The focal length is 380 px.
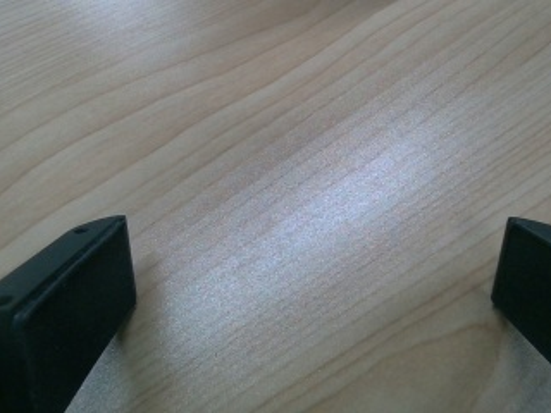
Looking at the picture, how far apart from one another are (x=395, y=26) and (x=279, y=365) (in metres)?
0.129

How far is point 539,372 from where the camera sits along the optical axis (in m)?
0.091

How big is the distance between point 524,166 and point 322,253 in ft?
0.234

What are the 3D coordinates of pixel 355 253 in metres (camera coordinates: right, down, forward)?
(0.023, 0.013, 0.105)

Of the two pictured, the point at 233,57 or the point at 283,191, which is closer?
the point at 283,191

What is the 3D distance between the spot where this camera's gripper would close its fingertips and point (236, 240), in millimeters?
23

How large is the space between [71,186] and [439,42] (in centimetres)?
13.9

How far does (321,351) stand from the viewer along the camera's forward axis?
0.094 m

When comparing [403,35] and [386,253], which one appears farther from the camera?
[403,35]

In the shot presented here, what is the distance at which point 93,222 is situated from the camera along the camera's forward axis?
0.268 feet

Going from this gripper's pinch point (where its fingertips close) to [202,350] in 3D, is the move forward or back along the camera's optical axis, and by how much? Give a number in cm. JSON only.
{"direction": "back", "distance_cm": 1.8}

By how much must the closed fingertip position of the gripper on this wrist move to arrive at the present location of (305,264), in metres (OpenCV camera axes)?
(-0.003, 0.009, -0.009)

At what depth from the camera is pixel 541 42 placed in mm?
139

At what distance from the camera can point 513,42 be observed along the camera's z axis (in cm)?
13.9

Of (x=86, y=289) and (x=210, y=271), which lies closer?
(x=86, y=289)

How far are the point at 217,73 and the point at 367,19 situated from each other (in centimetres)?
6.3

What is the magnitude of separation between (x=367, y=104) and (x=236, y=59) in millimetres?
51

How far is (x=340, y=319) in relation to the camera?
98mm

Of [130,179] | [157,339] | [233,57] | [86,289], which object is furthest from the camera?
[233,57]

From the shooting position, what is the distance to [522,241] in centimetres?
7.7

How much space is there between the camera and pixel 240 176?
11.7 centimetres

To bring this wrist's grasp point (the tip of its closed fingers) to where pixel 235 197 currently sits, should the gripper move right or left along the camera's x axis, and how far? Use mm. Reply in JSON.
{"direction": "left", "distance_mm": 23}

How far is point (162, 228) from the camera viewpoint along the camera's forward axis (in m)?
0.110

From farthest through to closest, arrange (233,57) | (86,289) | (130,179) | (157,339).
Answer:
(233,57), (130,179), (157,339), (86,289)

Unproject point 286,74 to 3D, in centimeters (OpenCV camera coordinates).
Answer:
(0.4, -4.7, 13.4)

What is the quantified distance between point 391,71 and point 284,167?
0.056 meters

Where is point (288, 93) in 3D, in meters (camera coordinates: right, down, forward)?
(0.005, -0.039, 0.130)
